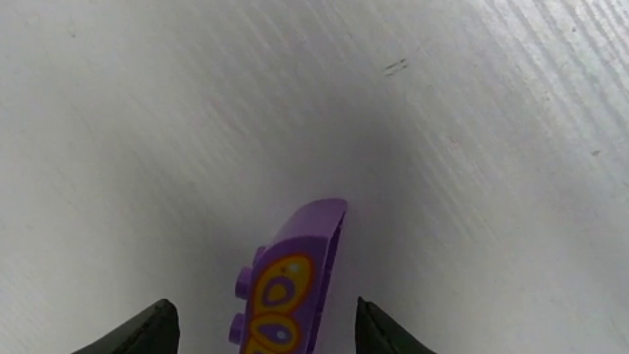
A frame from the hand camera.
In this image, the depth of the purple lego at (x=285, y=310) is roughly 14 centimeters.
